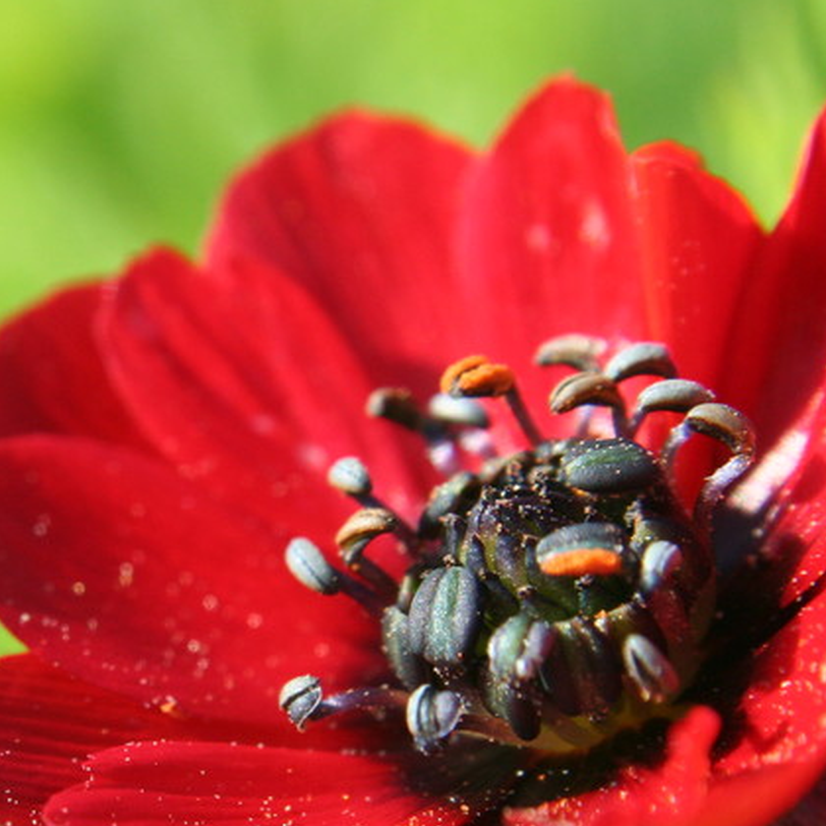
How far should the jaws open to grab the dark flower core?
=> 0.01 metres
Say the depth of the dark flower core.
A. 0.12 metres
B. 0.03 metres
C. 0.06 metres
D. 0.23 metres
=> C.
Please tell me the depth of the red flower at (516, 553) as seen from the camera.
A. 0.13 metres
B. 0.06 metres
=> B.
